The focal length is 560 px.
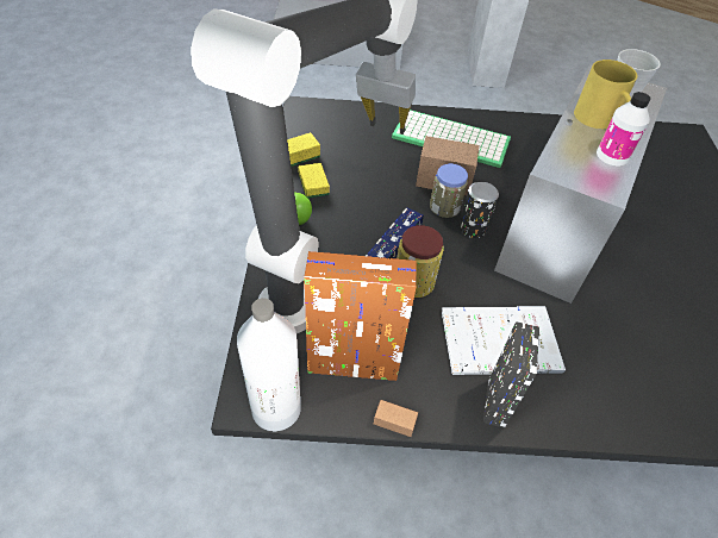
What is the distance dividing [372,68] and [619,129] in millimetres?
494

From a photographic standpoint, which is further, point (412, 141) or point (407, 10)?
point (412, 141)

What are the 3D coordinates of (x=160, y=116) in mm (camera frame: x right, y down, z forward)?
(-916, -705, 2594)

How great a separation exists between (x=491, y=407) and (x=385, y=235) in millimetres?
454

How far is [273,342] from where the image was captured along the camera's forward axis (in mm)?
801

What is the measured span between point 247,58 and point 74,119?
7.484ft

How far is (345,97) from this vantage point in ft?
9.074

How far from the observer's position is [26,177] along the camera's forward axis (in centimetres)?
228.9

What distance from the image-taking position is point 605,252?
4.270ft

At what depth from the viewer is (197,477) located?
156.6 cm

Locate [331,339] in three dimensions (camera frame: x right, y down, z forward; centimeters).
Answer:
(-4.7, 12.2, 97.0)

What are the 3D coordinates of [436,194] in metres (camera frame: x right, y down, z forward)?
(0.179, -0.173, 1.307)

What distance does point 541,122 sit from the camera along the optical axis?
5.302ft

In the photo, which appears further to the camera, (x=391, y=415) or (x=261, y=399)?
(x=391, y=415)

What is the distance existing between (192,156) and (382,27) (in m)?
1.652

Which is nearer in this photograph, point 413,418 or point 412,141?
point 413,418

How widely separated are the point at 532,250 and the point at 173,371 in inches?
46.30

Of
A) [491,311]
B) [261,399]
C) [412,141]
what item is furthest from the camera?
[412,141]

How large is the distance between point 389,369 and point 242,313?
0.327 m

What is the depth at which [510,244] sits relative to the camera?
1.175 metres

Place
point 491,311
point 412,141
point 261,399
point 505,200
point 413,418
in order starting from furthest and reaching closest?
1. point 412,141
2. point 505,200
3. point 491,311
4. point 413,418
5. point 261,399

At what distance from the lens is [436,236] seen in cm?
111.8

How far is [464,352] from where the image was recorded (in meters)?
1.097
